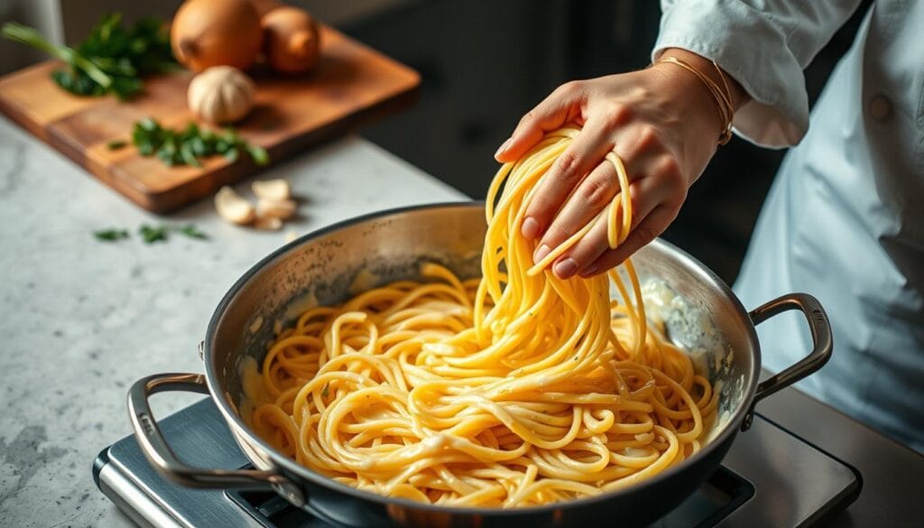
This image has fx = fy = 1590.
Of the gold bangle bracelet at <714, 91> and the brown onion at <291, 40>, which sits deeper in the scene?
[A] the gold bangle bracelet [B] the brown onion
[B]
camera distance: the spot at pixel <78, 415> less than the pan rim at <457, 511>?
[A] Yes [B] No
[B]
how about the spot at pixel <707, 347>, is it farther than 600 millimeters from the camera
[A] Yes [B] No
[A]
I need to know: is the spot at pixel <412, 293> over 2000 millimeters from the camera?
[A] No [B] Yes
[A]
What's the depth of the spot at pixel <564, 334> in this frame?
[A] 930 millimeters [B] 549 millimeters [C] 1575 millimeters [D] 2669 millimeters
[A]
